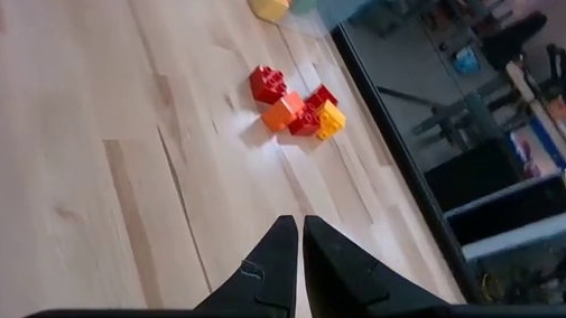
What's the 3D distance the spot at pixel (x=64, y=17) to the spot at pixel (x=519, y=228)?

47.6 inches

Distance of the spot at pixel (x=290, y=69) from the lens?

18.2 inches

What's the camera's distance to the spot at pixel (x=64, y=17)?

10.7 inches

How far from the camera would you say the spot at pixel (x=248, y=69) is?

15.8 inches

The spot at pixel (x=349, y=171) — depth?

17.1 inches

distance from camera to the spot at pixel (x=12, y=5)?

9.8 inches

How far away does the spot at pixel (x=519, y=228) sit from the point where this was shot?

42.1 inches

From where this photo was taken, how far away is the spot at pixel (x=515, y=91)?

105.4 inches

